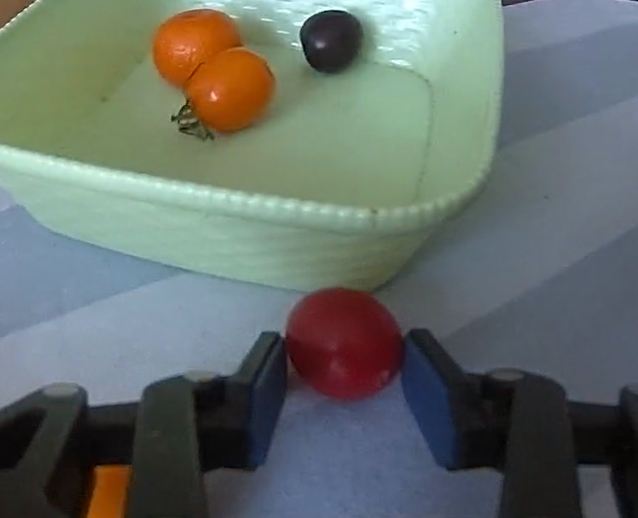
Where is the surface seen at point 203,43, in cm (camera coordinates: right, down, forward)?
(-4.6, -8.4, 23.8)

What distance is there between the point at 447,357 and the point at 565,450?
48mm

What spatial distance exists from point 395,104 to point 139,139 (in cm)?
10.5

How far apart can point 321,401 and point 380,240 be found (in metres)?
0.047

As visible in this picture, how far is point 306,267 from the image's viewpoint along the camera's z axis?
0.556 ft

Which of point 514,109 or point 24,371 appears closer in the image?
point 24,371

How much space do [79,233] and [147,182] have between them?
0.062 m

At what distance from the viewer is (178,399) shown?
96 millimetres

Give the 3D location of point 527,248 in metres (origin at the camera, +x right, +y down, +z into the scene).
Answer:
(0.069, -0.003, 0.203)

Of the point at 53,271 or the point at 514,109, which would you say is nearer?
the point at 53,271

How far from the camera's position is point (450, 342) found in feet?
0.582

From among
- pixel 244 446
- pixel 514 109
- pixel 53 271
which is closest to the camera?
pixel 244 446

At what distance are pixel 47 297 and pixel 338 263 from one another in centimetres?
9.3

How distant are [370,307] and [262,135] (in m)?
0.117

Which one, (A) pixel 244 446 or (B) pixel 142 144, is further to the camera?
(B) pixel 142 144

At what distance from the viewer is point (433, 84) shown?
26.2 centimetres

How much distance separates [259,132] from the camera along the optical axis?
241 millimetres

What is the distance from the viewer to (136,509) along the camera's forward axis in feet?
0.222

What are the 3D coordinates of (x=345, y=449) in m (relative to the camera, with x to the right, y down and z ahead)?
(0.006, 0.048, 0.155)

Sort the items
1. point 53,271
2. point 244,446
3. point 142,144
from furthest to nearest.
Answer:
point 142,144 > point 53,271 > point 244,446

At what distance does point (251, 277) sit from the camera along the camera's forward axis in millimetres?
184

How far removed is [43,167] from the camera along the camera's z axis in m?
0.149

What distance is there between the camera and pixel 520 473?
0.242 feet
